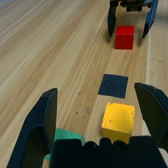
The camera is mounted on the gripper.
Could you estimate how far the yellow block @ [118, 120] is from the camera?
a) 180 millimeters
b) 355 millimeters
a

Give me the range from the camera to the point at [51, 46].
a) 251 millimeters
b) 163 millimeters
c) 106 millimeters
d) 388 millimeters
d

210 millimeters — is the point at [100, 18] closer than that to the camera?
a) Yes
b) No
b

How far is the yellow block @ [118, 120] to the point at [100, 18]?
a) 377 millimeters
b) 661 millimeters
a

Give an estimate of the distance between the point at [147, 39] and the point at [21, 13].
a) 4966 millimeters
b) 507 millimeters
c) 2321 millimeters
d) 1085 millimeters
b

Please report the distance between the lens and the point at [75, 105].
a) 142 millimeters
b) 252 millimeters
b

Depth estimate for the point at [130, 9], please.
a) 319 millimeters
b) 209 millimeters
a

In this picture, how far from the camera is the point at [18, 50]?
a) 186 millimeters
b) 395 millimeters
b

